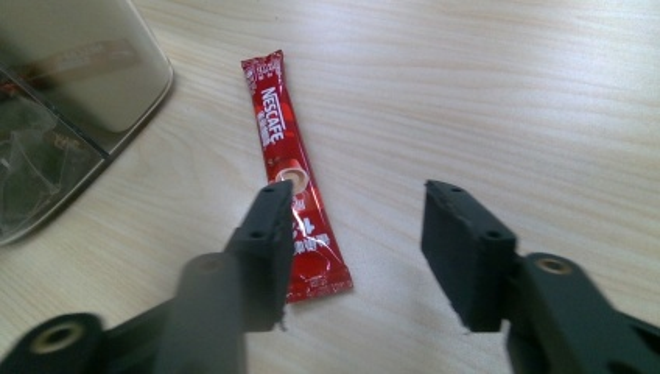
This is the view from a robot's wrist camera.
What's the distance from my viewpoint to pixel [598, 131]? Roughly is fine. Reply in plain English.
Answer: From where the picture was taken, pixel [598, 131] is about 16 centimetres away.
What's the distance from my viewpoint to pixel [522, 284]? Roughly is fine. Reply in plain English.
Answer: From where the picture was taken, pixel [522, 284] is about 7 centimetres away.
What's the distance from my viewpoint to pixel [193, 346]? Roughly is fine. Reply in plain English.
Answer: From where the picture was taken, pixel [193, 346] is about 5 centimetres away.
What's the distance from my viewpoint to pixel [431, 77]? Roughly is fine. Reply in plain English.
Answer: From where the picture was taken, pixel [431, 77] is about 19 centimetres away.
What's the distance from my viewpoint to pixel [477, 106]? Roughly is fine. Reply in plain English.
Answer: From where the picture was taken, pixel [477, 106] is about 17 centimetres away.
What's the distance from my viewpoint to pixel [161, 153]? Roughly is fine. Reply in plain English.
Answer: From where the picture was taken, pixel [161, 153] is about 19 centimetres away.
